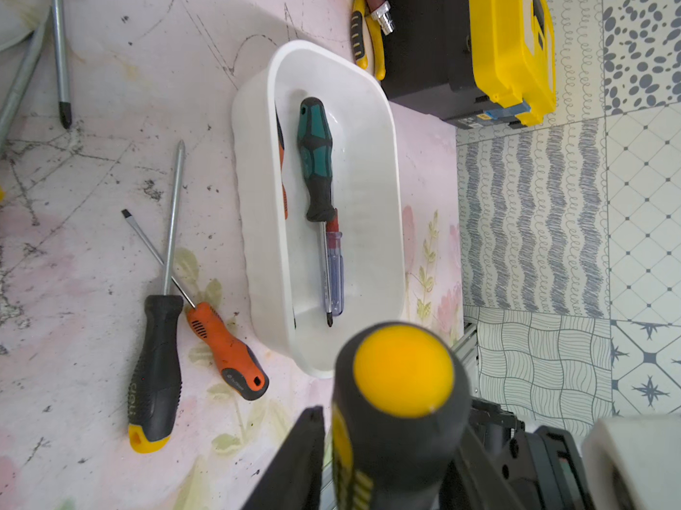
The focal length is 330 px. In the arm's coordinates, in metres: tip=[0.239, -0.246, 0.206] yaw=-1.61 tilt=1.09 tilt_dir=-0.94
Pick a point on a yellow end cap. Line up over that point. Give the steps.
Yellow end cap: pixel (402, 369)
Spot straight below the gripper: (122, 350)
Gap right in the image ~ -0.029 m, after correcting for the viewing angle (in raw pixels, the point is right of the landing spot)
Gap up in the image ~ 0.024 m, after correcting for the viewing angle (in raw pixels, the point is below the landing spot)
Image right, in the arm's axes = (cos(yaw), sin(yaw)) = (cos(-1.61), sin(-1.61)) = (-0.039, -0.999)
Image up, in the arm's axes = (-sin(yaw), cos(yaw)) = (0.999, -0.039)
Move = gap right * image right + gap up * image up = -0.029 * (-0.039, -0.999) + 0.024 * (0.999, -0.039) = (0.025, 0.028) m
Target = tip + move = (0.239, -0.246) + (0.025, 0.028) = (0.264, -0.218) m
Length of the move = sqrt(0.025**2 + 0.028**2) = 0.038 m
Lined up before moving (within 0.02 m)? 0.038 >= 0.02, so no
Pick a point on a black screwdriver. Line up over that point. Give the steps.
Black screwdriver: pixel (155, 361)
Spot straight below the gripper: (122, 350)
Gap right in the image ~ 0.010 m
Gap up in the image ~ -0.006 m
Image right, in the arm's axes = (cos(yaw), sin(yaw)) = (cos(-1.61), sin(-1.61)) = (-0.039, -0.999)
Image up, in the arm's axes = (-sin(yaw), cos(yaw)) = (0.999, -0.039)
Move = gap right * image right + gap up * image up = 0.010 * (-0.039, -0.999) + (-0.006) * (0.999, -0.039) = (-0.006, -0.010) m
Target = tip + move = (0.239, -0.246) + (-0.006, -0.010) = (0.233, -0.256) m
Length of the move = sqrt((-0.006)**2 + (-0.010)**2) = 0.012 m
Lined up before moving (within 0.02 m)? 0.012 < 0.02, so yes
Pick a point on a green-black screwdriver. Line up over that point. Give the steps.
Green-black screwdriver: pixel (315, 160)
Spot straight below the gripper: (122, 350)
Gap right in the image ~ 0.125 m
Gap up in the image ~ 0.143 m
Image right, in the arm's axes = (cos(yaw), sin(yaw)) = (cos(-1.61), sin(-1.61)) = (-0.039, -0.999)
Image up, in the arm's axes = (-sin(yaw), cos(yaw)) = (0.999, -0.039)
Move = gap right * image right + gap up * image up = 0.125 * (-0.039, -0.999) + 0.143 * (0.999, -0.039) = (0.138, -0.130) m
Target = tip + move = (0.239, -0.246) + (0.138, -0.130) = (0.377, -0.376) m
Length of the move = sqrt(0.138**2 + (-0.130)**2) = 0.190 m
Lined up before moving (within 0.02 m)? 0.190 >= 0.02, so no
